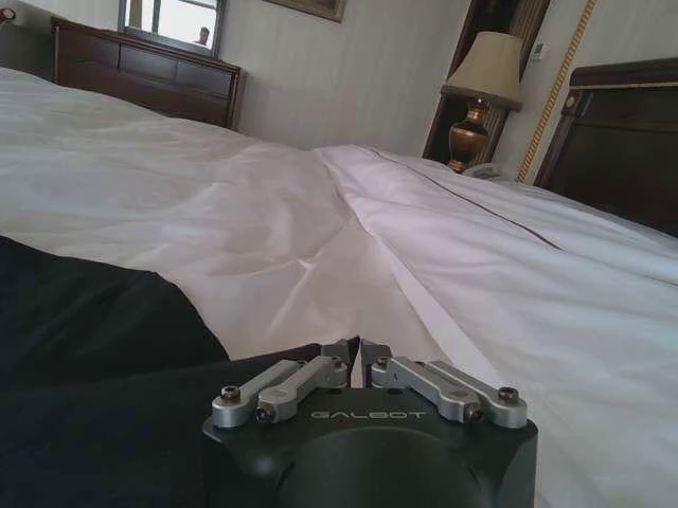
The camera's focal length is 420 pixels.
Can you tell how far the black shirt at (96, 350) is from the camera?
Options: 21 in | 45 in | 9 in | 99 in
9 in
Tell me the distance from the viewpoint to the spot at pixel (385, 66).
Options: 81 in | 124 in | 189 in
124 in
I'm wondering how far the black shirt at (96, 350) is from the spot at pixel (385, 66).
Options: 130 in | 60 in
130 in
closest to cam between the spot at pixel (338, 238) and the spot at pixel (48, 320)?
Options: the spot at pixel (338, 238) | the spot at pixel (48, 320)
the spot at pixel (48, 320)
